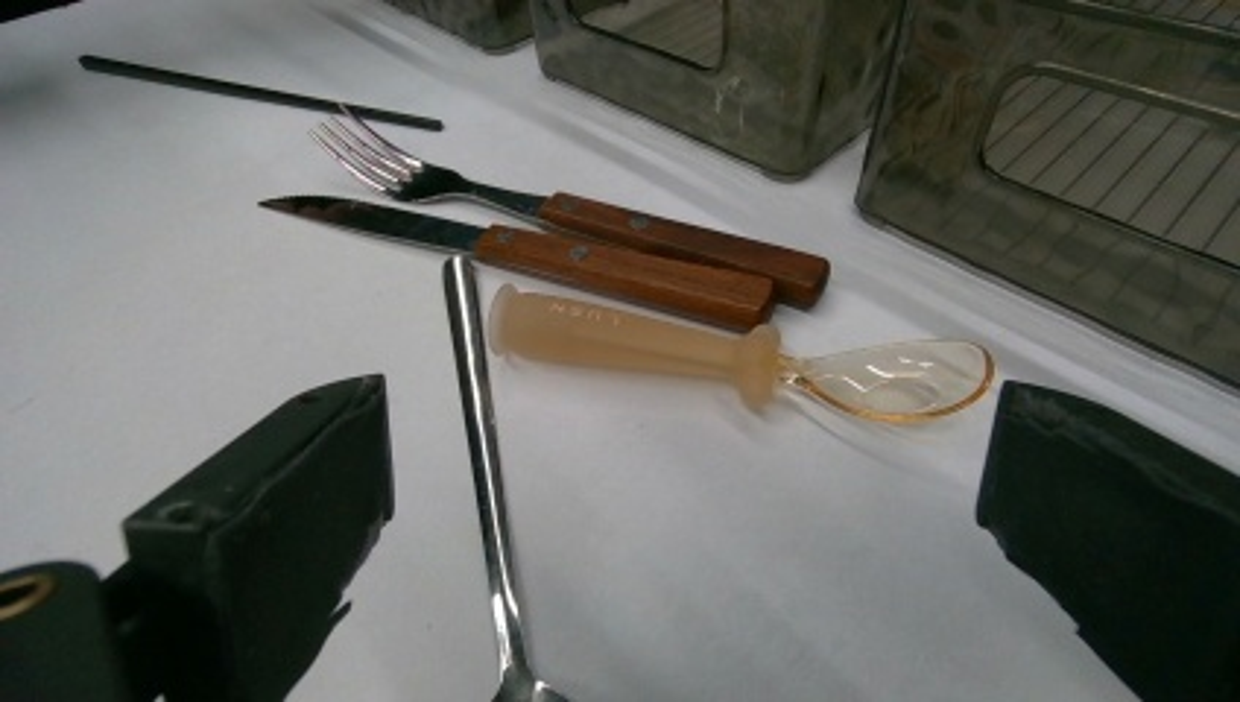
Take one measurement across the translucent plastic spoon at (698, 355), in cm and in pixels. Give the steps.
Actual span ~ 13.2 cm
Edges: (490, 330), (984, 390)
Span in pixels = sqrt((984 - 490)**2 + (390 - 330)**2) = 498 px
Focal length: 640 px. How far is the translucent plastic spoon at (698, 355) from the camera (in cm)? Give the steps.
Depth = focal length * actual span / span in pixels = 640 * 13.2 / 498 = 17.0 cm
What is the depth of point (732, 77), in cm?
21.7
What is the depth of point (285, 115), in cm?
29.8
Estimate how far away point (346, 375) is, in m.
0.186
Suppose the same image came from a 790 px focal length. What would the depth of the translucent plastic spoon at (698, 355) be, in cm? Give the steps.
Depth = focal length * actual span / span in pixels = 790 * 13.2 / 498 = 20.9 cm
